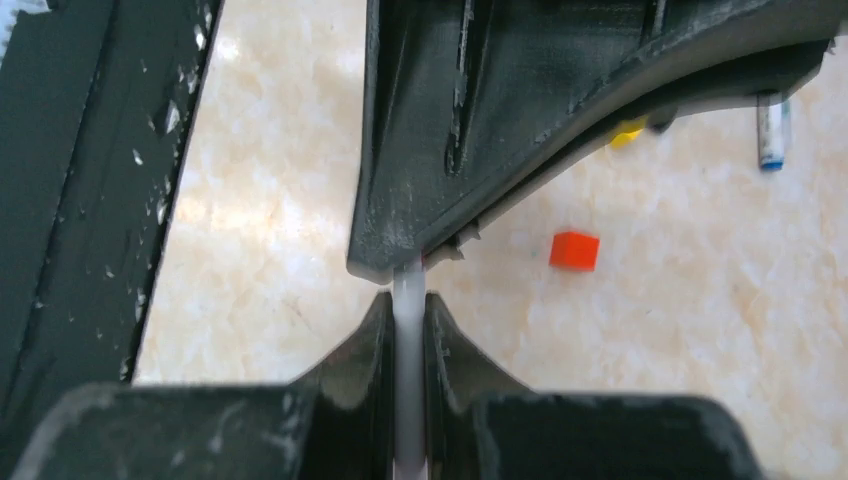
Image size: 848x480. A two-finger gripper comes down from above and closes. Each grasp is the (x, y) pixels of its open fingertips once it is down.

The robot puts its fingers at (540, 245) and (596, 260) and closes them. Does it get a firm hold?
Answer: Yes

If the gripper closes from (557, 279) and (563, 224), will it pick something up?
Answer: Yes

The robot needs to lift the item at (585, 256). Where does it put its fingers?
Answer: [[556, 293], [581, 214]]

